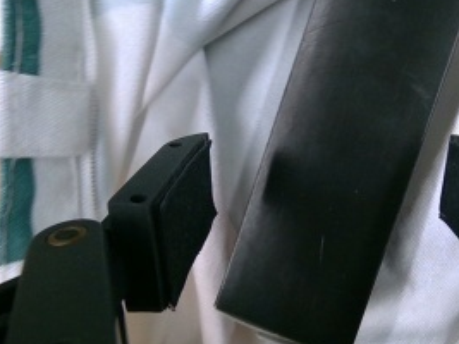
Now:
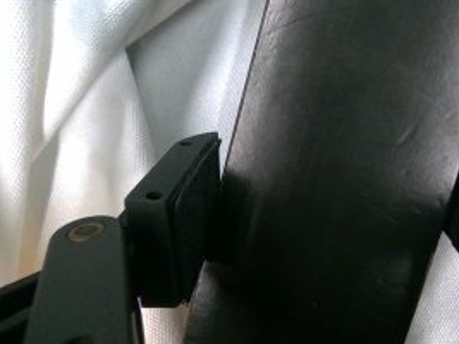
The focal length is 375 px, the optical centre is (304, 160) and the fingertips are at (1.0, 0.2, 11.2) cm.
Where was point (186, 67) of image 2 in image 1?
[243, 65]
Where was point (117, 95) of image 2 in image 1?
[195, 81]
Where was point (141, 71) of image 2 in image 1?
[209, 67]
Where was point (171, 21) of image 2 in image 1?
[235, 31]
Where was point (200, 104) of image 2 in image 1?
[250, 92]
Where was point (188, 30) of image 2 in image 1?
[245, 38]
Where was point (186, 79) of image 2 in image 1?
[242, 74]
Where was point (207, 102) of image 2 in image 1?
[256, 91]
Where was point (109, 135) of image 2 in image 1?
[185, 110]
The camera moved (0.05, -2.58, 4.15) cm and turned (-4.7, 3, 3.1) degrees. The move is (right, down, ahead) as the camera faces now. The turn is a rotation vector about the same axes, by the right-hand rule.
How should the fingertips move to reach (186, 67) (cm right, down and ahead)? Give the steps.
In image 1: (243, 65)
Lens distortion: small
With the camera's turn undone = (243, 65) rotated by (4.7, -3, -3.1) degrees = (215, 34)
Disparity in y = 34 − 67 = -33 px
Pixels from centre = 34 − 160 = -126 px
Depth = (focal length × move down − pixels from centre × move ahead) ÷ disparity = (375 × (-2.58) − (-126) × 4.15) ÷ (-33) = (-967.5 − (-522.9)) ÷ (-33) = -444.6 ÷ (-33) = 13.5 cm
Right of the camera = (x − centre x) × depth ÷ focal length = (186 − 304) × 13.5 ÷ 375 = -4.2 cm
Down from the camera = (y − centre y) × depth ÷ focal length = (67 − 160) × 13.5 ÷ 375 = -3.3 cm
Offset = (right, down, depth) − fingertips = (-4.2, -3.3, 13.5) − (1.0, 0.2, 11.2) = (-5.2, -3.5, 2.3) cm
Would closing now pinch that exact spot? no
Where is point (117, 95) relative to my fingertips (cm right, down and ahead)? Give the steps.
In image 1: (195, 81)
Lens distortion: small
With the camera's turn undone = (195, 81) rotated by (4.7, -3, -3.1) degrees = (166, 53)
Disparity in x = 166 − 117 = 49 px
Pixels from centre = 166 − 304 = -138 px
Depth = (focal length × move right − pixels from centre × move ahead) ÷ disparity = (375 × 0.05 − (-138) × 4.15) ÷ 49 = (18.75 − (-572.7)) ÷ 49 = 591.45 ÷ 49 = 12.1 cm
Right of the camera = (x − centre x) × depth ÷ focal length = (117 − 304) × 12.1 ÷ 375 = -6.0 cm
Down from the camera = (y − centre y) × depth ÷ focal length = (95 − 160) × 12.1 ÷ 375 = -2.1 cm
Offset = (right, down, depth) − fingertips = (-6.0, -2.1, 12.1) − (1.0, 0.2, 11.2) = (-7.0, -2.3, 0.9) cm
Would closing now pinch that exact spot? no
